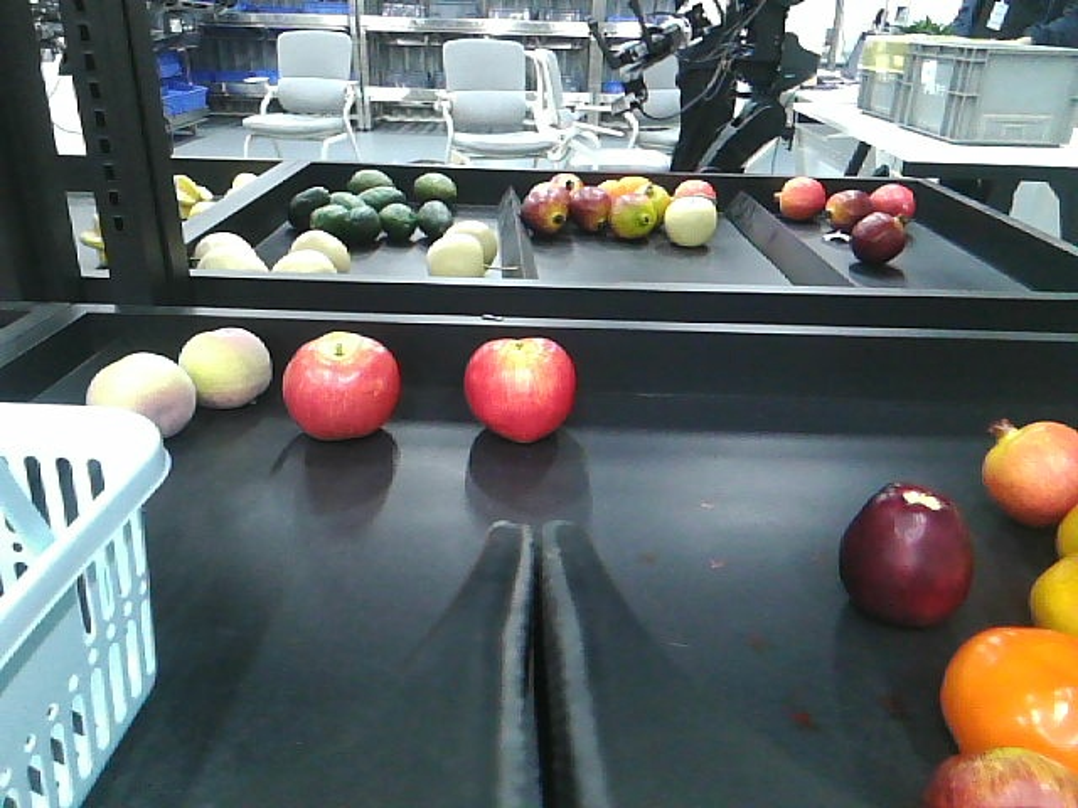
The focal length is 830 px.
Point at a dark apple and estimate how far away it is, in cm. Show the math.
Position in the image: (342, 379)
Edge pixels: (283, 386), (400, 386)
Span in pixels = 400 − 283 = 117 px
True span ≈ 9.7 cm
Depth = focal length × true span ÷ span in pixels = 830 × 9.7 ÷ 117 = 68.8 cm
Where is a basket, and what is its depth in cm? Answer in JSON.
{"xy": [80, 467], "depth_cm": 43.7}
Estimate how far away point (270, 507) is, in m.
0.634
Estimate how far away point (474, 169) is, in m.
1.574
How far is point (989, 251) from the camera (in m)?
1.295
